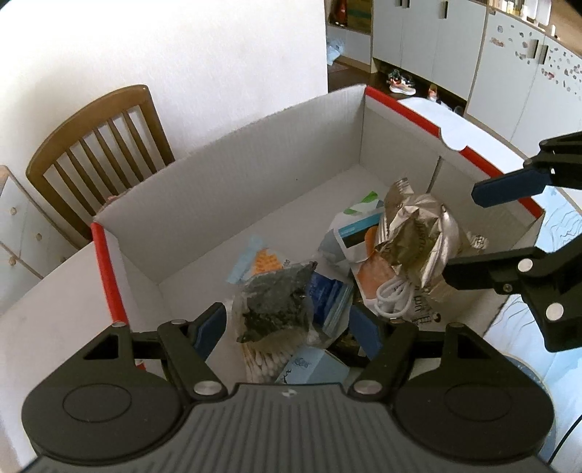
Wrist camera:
What distance separates the spot at pixel (186, 257) from the camera? Roughly is fine. Answer: The spot at pixel (186, 257) is at a depth of 10 inches.
Between the spot at pixel (220, 441) and the spot at pixel (185, 308), which is nearer the lens? Answer: Of the two, the spot at pixel (185, 308) and the spot at pixel (220, 441), the one nearest the camera is the spot at pixel (220, 441).
Give the depth of the spot at pixel (326, 348) relative to the camera. Roughly is fine. Answer: In this image, the depth of the spot at pixel (326, 348) is roughly 8 inches.
how far away is the spot at pixel (78, 229) from the camera in this shot
Roughly is fine. Answer: The spot at pixel (78, 229) is at a depth of 29 inches.
